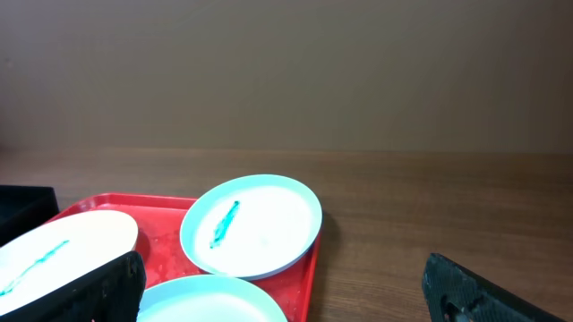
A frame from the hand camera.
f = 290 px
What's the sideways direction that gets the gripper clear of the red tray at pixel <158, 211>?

right

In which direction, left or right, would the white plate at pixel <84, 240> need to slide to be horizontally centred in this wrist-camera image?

right

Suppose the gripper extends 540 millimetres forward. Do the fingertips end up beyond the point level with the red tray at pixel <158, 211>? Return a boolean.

true

